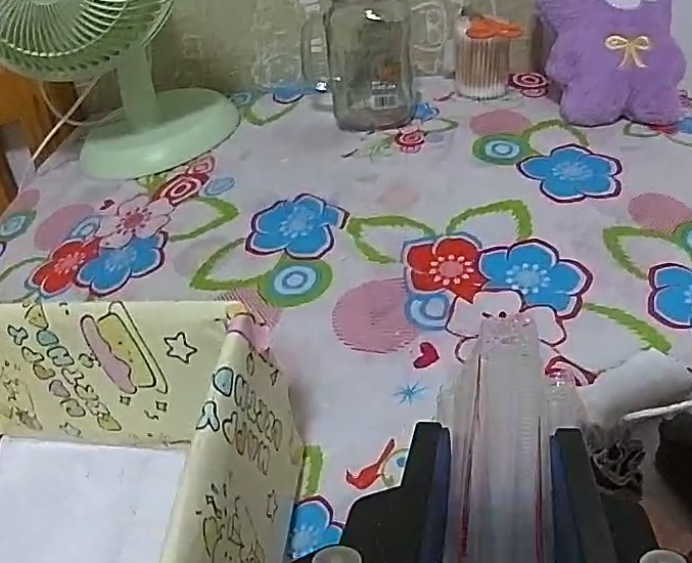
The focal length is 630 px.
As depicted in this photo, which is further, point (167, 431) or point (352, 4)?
point (352, 4)

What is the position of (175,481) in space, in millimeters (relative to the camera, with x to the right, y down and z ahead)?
(-85, 94, 285)

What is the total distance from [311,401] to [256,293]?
104mm

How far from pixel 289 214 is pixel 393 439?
0.739ft

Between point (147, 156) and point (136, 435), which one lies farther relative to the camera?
point (147, 156)

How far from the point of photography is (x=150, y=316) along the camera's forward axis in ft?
0.820

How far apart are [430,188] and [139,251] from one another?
231 millimetres

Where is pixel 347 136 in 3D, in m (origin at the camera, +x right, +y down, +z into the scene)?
(-0.002, -0.132, 0.570)

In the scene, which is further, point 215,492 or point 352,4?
point 352,4

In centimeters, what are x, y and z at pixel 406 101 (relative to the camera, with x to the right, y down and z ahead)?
(5.1, -16.4, 55.9)

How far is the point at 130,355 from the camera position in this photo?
10.27 inches

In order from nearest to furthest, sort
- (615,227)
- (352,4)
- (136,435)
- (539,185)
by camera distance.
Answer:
(136,435)
(615,227)
(539,185)
(352,4)

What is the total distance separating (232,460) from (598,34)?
49.4 cm

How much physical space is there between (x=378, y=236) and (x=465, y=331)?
0.368ft

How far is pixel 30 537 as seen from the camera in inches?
10.70

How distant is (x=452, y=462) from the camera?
10.9cm

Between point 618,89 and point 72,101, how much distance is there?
62.4 centimetres

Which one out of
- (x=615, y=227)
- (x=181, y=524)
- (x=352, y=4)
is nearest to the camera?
(x=181, y=524)

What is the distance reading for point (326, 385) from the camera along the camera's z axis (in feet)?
1.104

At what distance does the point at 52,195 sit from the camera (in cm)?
57.2

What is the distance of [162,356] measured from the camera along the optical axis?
258 millimetres

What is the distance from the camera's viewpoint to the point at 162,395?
0.270m

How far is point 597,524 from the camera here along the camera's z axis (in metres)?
0.077
